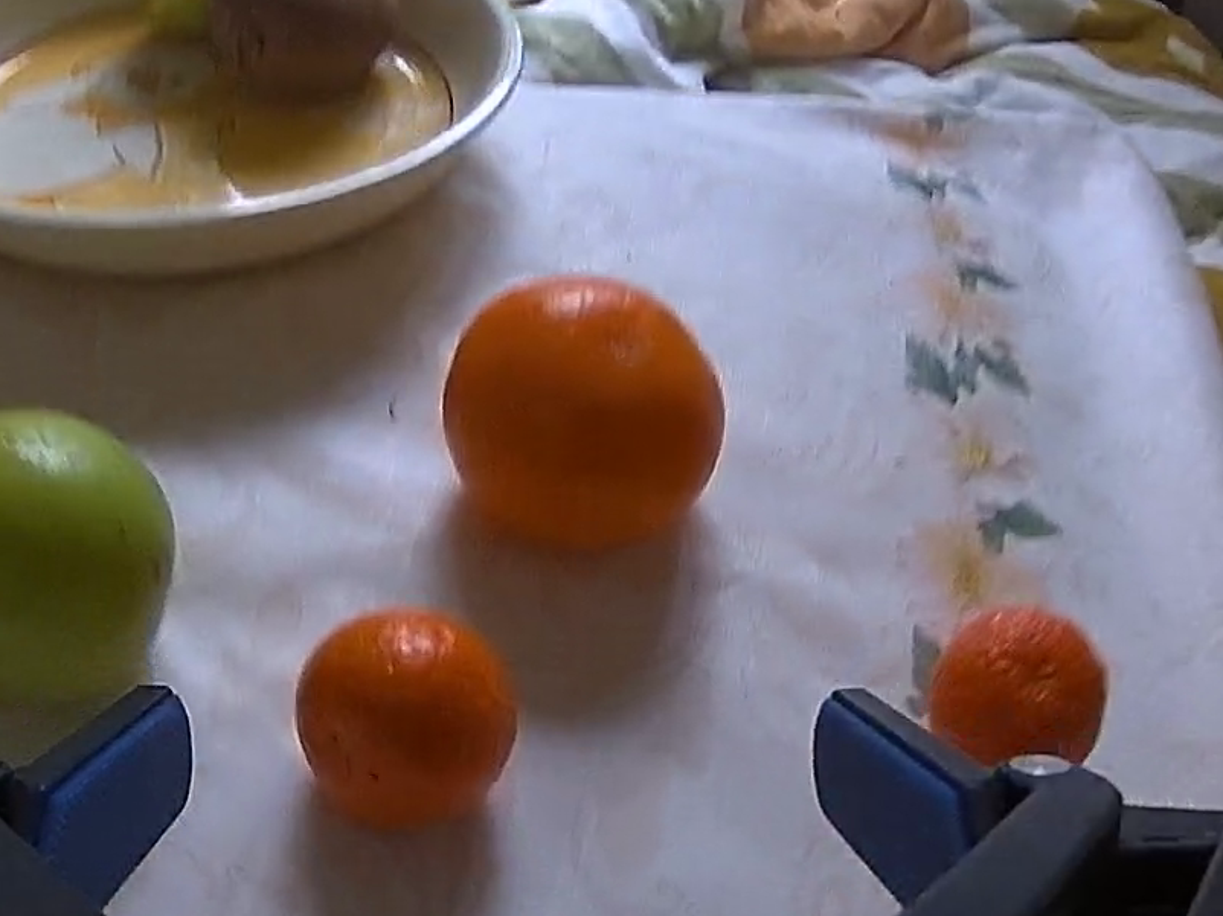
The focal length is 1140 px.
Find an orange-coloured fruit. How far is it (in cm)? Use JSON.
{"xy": [584, 409], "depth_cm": 21.4}
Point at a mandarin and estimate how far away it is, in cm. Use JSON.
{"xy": [1016, 683], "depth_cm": 18.9}
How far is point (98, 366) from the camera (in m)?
0.26
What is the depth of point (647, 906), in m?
0.18
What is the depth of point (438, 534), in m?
0.24
